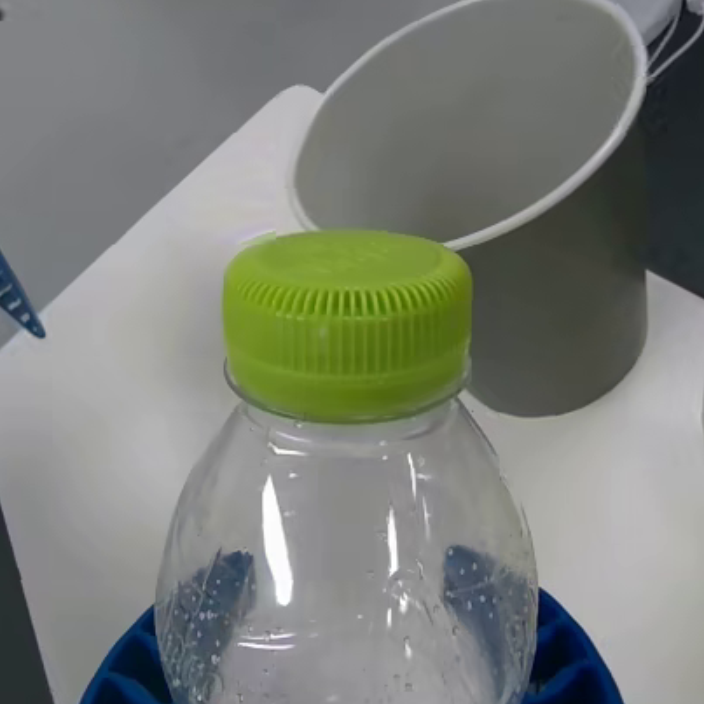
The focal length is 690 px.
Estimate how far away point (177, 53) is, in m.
1.655
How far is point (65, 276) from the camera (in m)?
1.802
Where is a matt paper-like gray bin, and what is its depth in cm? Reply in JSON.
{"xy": [524, 137], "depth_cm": 49.8}
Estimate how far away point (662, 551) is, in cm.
43.0
